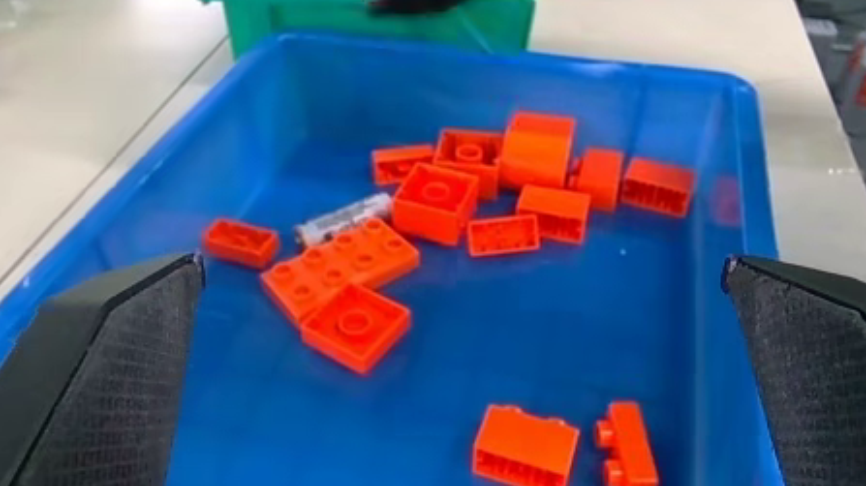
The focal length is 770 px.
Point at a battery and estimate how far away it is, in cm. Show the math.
Position in the image: (320, 229)
Edge pixels: (297, 239), (392, 202)
Size in pixels = √((392 − 297)² + (239 − 202)²) = 102 px
Real size ≈ 4.6 cm
Depth = focal length × real size / size in pixels = 770 × 4.6 / 102 = 34.7 cm
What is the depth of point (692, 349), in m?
0.279
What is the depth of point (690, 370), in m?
0.270
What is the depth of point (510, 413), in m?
0.245
